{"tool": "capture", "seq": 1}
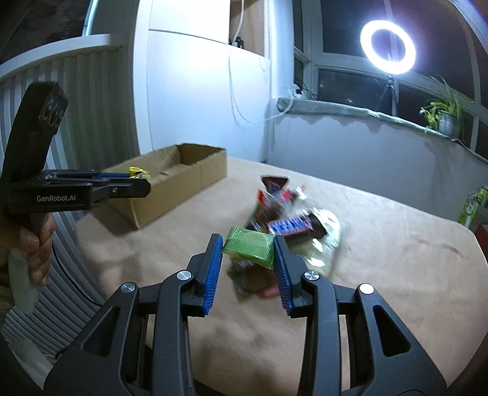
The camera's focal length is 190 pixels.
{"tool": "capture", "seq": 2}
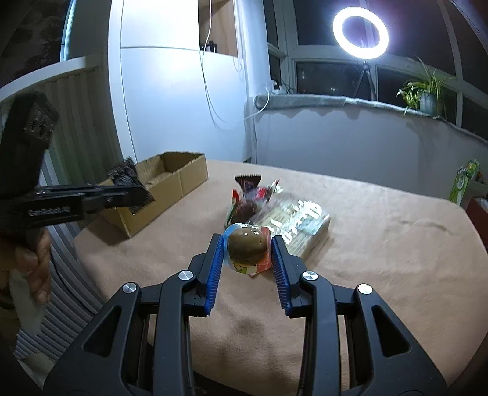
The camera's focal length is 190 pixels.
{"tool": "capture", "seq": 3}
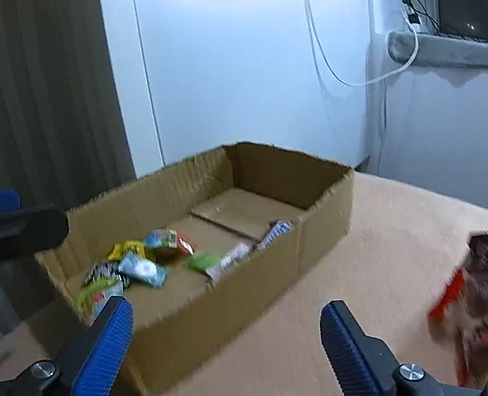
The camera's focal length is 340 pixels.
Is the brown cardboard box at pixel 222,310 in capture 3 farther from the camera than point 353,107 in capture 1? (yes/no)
No
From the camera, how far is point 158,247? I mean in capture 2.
About 25.0 cm
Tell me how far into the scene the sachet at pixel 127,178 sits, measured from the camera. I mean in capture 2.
About 15.1 cm
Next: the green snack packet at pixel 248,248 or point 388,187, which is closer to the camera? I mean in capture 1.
The green snack packet at pixel 248,248
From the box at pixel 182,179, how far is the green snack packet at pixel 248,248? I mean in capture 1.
About 23.5 cm
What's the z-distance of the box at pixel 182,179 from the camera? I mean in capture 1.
About 30.9 cm
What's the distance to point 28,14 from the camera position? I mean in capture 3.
About 28.9 cm
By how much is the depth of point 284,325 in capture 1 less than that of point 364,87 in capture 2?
94.1 cm
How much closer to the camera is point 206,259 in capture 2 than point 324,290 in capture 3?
15.9 cm
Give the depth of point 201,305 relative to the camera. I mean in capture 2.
About 6.4 cm
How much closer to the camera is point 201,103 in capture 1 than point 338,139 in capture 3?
16.3 cm
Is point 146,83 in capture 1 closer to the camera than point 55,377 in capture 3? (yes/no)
No
